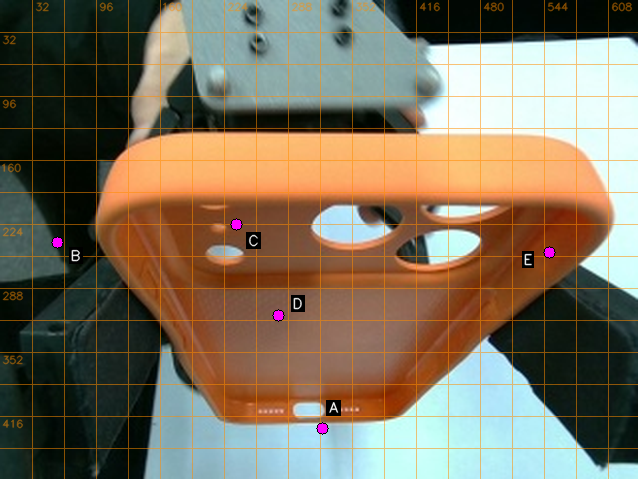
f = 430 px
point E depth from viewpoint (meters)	0.070
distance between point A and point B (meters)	0.427
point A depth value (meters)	0.246
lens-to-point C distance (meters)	0.067
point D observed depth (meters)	0.092
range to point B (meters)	0.507
